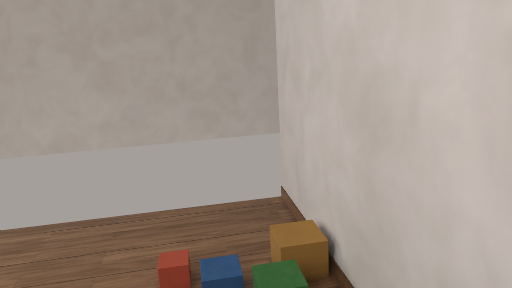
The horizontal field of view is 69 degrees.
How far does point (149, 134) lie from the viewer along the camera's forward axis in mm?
5144

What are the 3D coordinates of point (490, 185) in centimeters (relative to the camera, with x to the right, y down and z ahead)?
(55.2, 9.8, 87.7)

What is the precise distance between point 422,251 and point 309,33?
130.8 cm

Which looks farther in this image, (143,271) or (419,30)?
(143,271)

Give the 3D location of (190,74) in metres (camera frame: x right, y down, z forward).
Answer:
(-0.887, -0.942, 5.053)

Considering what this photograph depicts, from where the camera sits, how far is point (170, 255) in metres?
2.045

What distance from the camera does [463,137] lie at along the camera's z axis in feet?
3.118

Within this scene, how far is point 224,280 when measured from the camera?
1.782 metres

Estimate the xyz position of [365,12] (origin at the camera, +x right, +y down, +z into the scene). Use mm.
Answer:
(410, -493, 1398)

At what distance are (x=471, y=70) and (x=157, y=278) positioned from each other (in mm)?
1845

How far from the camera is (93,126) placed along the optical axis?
4.989 m

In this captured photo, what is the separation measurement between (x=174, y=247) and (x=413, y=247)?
160.6cm

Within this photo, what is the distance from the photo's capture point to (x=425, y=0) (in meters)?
1.046

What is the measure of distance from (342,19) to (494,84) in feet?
2.898

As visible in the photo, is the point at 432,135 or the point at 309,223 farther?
the point at 309,223

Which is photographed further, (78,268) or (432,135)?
(78,268)

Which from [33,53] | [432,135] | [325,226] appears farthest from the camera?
[33,53]

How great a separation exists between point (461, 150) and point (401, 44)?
406 millimetres

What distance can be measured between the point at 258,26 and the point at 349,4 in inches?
145.69

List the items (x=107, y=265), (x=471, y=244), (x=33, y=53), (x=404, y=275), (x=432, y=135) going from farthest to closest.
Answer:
(x=33, y=53)
(x=107, y=265)
(x=404, y=275)
(x=432, y=135)
(x=471, y=244)

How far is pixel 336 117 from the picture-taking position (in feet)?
5.845

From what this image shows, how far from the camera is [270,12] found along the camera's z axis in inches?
198.75

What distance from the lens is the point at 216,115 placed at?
5.247 meters
